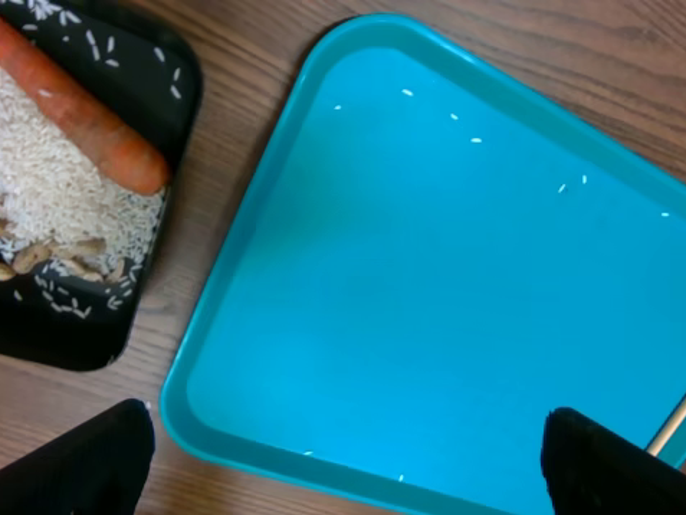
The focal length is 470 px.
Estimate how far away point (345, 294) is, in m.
0.307
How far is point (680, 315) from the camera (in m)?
0.356
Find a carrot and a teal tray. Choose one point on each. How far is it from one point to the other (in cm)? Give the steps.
Carrot: at (128, 160), depth ≈ 23.0 cm
Teal tray: at (478, 275), depth ≈ 31.7 cm
Difference across the image ≈ 20.5 cm
Depth difference = 31.7 − 23.0 = 8.7 cm
Straight-line distance = √(difference across the image² + depth difference²) = √(20.5² + 8.7²) = 22.3 cm
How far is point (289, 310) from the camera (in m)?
0.305
